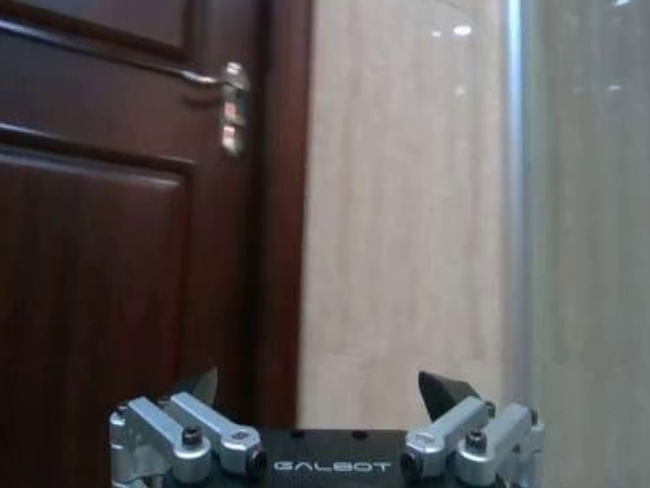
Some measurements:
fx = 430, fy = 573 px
distance camera to pixel (168, 146) = 30in
farther target (pixel (115, 303), pixel (632, 461)) = pixel (632, 461)
estimated depth of pixel (603, 14) = 47in
